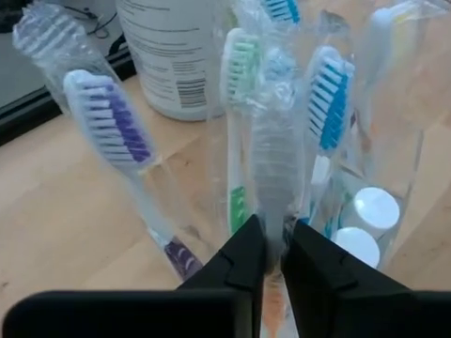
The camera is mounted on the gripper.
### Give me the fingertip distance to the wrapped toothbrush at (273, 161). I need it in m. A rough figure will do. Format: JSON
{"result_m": 0.03}

